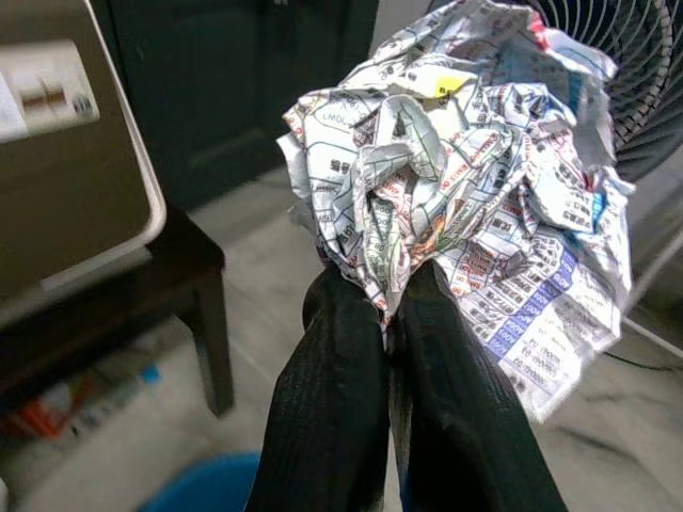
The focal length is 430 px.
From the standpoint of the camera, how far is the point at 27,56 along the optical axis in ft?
0.947

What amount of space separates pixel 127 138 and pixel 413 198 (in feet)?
1.094

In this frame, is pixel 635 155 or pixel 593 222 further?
pixel 635 155

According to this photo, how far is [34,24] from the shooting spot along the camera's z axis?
28.7 centimetres

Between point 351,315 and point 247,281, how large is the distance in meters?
0.988

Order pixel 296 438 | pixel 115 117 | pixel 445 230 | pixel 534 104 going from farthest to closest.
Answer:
pixel 115 117 > pixel 534 104 > pixel 445 230 > pixel 296 438

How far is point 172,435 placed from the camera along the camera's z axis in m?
0.798

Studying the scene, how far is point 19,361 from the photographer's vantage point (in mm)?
390

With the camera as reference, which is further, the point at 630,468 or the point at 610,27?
the point at 630,468

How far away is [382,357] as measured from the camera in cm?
6.6

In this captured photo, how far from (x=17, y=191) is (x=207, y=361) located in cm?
43.0

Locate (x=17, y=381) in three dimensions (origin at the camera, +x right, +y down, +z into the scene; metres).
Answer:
(-0.289, 0.115, 0.392)

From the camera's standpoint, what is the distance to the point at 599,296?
4.91 inches

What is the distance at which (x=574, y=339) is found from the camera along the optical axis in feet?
0.397

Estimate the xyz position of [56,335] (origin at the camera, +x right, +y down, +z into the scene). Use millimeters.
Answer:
(-269, 78, 413)

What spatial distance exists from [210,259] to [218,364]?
260mm

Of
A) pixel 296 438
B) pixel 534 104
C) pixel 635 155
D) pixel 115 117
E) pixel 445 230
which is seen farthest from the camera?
pixel 635 155

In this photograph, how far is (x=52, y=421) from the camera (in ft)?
2.421

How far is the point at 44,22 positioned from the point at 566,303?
35.2 centimetres

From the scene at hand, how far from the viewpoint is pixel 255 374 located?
883 millimetres

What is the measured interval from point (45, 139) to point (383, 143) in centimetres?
31.5

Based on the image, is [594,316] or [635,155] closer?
[594,316]

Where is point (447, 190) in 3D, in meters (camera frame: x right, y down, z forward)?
(0.024, -0.014, 0.095)
